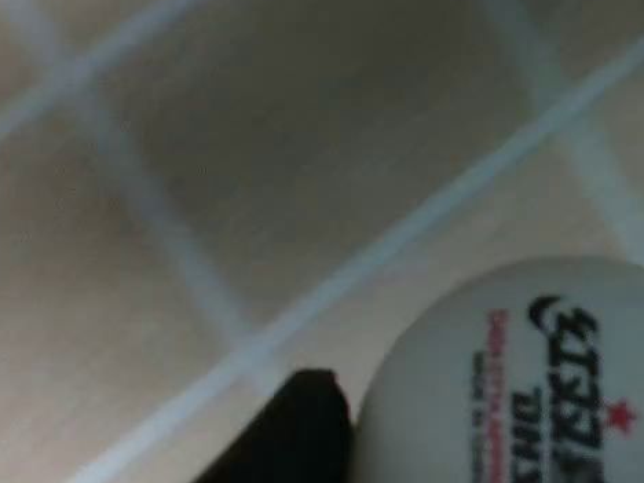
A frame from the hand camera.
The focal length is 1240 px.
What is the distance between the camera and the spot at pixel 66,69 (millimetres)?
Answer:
152 millimetres from the camera.
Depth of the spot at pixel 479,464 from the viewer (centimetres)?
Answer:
The spot at pixel 479,464 sits about 9.7 centimetres away.
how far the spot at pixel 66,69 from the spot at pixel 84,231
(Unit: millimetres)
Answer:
It comes to 19 millimetres.
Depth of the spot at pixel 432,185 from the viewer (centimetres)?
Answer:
Estimated at 15.8 centimetres.
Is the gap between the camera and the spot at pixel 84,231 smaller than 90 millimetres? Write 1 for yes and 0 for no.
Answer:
0
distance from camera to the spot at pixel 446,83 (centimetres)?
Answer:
Roughly 15.7 centimetres.
